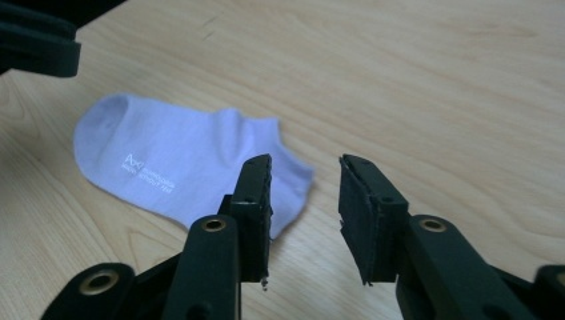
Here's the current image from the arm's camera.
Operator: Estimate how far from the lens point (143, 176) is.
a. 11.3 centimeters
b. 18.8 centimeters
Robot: b
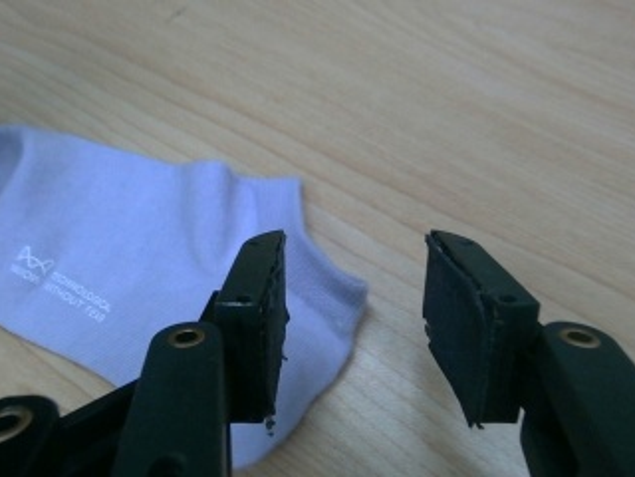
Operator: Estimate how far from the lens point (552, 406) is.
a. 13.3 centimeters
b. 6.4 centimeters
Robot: b
